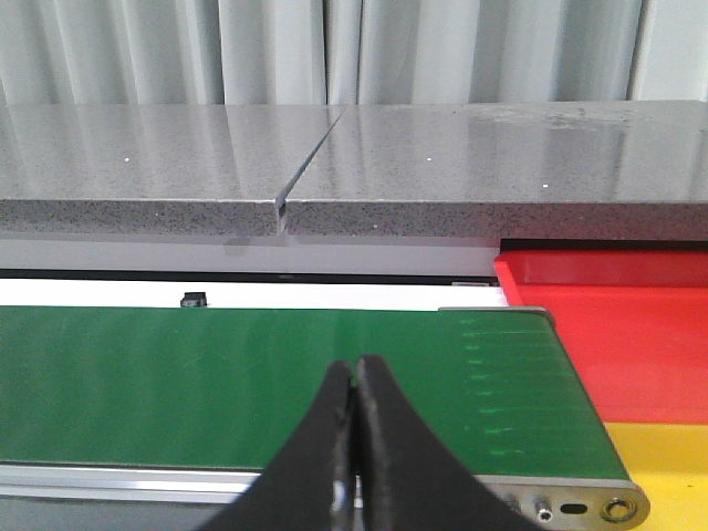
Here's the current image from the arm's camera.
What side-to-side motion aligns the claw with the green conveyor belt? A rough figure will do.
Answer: Left 95 mm
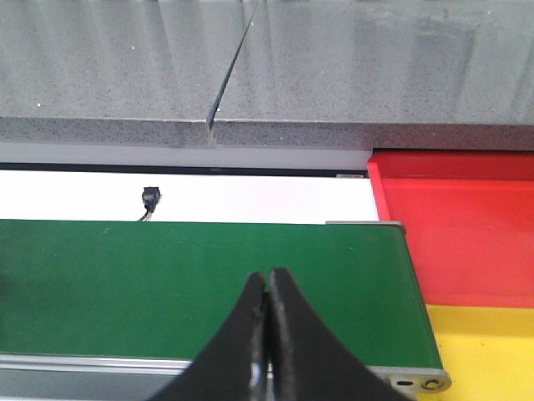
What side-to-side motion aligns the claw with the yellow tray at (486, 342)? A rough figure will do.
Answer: Right 201 mm
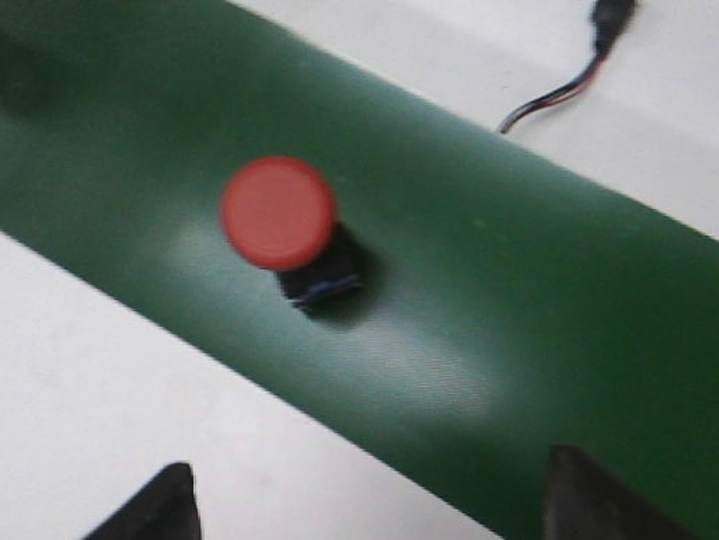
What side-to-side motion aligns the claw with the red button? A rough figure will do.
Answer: Left 30 mm
